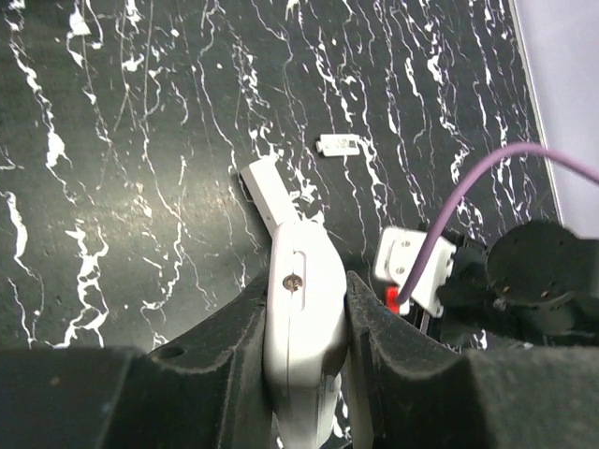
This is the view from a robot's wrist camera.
Q1. How much depth separates the remote at pixel x=304, y=313 from the small white label at pixel x=340, y=144?
A) 727 mm
B) 90 mm
C) 362 mm
D) 180 mm
A1. C

Q2. Tell me the distance from the camera to the surface at x=170, y=67.
A) 257 mm
B) 380 mm
C) 563 mm
D) 173 mm
A2. B

Q3. Going by depth from the camera, is the surface at x=229, y=155 the nearer one relative to the surface at x=556, y=80?
A) Yes
B) No
A3. A

Q4. What depth would a depth sensor at the camera report for the surface at x=0, y=212?
A) 305 mm
B) 577 mm
A4. A

